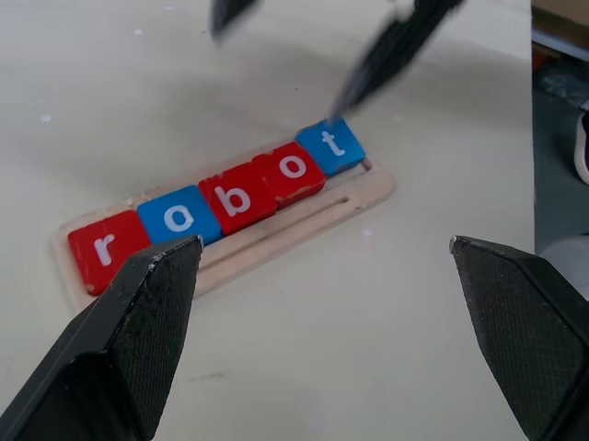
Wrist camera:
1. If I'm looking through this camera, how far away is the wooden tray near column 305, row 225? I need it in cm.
Approximately 19.0 cm.
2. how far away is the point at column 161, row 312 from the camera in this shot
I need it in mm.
That's 74 mm.
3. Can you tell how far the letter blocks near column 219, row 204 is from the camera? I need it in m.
Maybe 0.180 m.
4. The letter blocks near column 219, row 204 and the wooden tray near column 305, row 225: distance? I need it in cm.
I get 4.5 cm.
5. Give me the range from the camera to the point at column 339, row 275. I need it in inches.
7.0 in or so.
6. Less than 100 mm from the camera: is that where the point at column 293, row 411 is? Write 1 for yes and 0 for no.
0
